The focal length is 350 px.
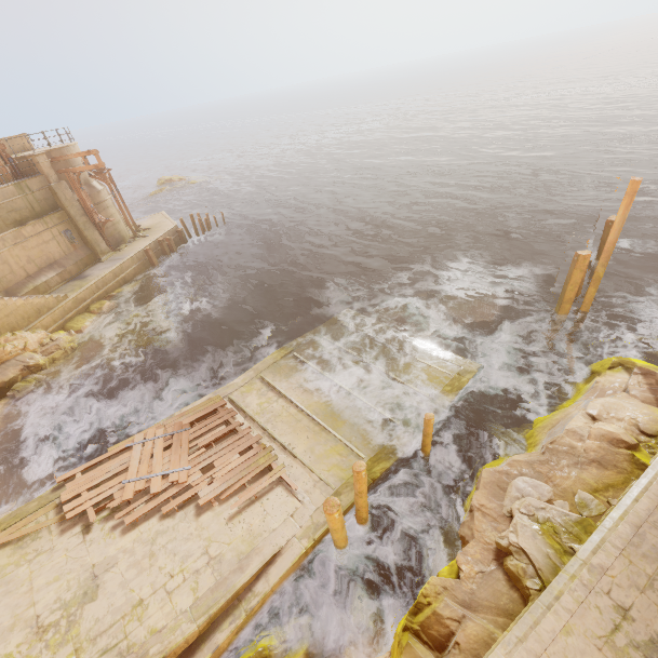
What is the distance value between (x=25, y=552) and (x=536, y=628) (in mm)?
11127

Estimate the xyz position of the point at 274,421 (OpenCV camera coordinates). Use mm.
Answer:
(-1873, 3208, 11981)

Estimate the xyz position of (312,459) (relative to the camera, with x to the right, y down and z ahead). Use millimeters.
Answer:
(-495, 3966, 10549)

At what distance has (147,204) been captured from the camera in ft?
152

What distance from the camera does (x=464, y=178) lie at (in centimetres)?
3412

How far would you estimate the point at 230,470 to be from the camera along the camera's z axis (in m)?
10.3

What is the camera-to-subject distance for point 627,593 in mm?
5023

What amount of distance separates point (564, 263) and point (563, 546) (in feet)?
55.8

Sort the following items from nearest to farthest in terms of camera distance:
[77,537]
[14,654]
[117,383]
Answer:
[14,654], [77,537], [117,383]

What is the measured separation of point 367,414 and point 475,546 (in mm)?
5128

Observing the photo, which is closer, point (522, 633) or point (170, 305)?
point (522, 633)

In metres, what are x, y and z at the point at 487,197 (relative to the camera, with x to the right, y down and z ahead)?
(13.32, -11.08, 29.07)

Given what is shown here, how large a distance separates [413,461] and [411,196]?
90.3ft

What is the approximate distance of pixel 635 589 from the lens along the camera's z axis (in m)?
5.05

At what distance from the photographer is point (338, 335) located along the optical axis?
15809 millimetres

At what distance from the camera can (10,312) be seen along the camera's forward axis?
669 inches

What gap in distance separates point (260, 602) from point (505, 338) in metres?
13.0

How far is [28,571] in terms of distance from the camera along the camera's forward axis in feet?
26.8

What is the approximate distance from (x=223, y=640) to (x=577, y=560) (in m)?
6.98

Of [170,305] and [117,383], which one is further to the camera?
[170,305]

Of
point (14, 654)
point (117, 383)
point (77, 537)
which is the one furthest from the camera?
point (117, 383)

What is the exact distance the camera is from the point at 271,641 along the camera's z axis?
24.6ft

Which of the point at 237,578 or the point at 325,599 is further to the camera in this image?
the point at 325,599
